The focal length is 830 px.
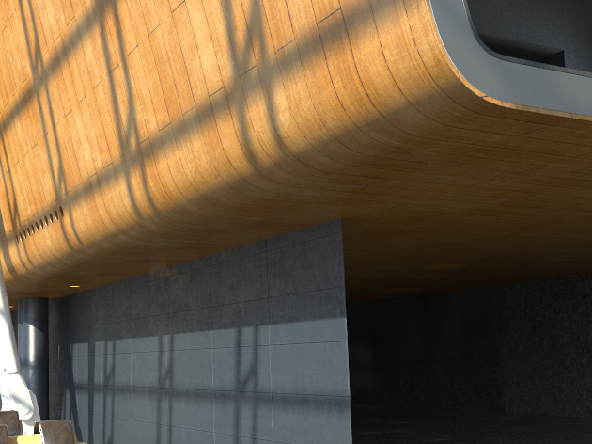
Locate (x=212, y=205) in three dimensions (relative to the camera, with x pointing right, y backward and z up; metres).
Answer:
(-0.81, -8.07, 0.16)

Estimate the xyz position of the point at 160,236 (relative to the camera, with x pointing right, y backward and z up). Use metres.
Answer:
(-1.60, -9.69, -0.17)

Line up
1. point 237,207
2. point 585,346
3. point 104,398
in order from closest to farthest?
point 237,207
point 104,398
point 585,346

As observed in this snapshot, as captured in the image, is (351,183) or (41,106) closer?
(351,183)

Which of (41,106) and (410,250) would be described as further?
(410,250)

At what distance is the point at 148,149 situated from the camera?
8.46m

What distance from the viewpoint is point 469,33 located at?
505 cm

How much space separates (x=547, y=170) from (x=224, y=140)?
2687 mm

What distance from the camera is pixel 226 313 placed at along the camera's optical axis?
11.0m

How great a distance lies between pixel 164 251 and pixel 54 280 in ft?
13.7

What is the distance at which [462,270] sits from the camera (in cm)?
1527

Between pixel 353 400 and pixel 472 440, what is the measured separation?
468 inches

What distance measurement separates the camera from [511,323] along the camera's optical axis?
20.9 metres

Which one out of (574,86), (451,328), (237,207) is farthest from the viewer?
(451,328)

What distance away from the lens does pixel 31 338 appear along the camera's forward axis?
57.6 feet

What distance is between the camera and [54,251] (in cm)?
1212

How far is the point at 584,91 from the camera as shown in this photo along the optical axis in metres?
5.50

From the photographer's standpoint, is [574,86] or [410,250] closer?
[574,86]

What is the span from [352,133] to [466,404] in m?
17.6

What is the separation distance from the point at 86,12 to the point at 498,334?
15.1m

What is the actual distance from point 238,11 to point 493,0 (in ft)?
27.4

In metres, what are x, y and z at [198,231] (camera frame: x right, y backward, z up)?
(-1.11, -9.43, -0.11)

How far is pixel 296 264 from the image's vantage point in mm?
9565
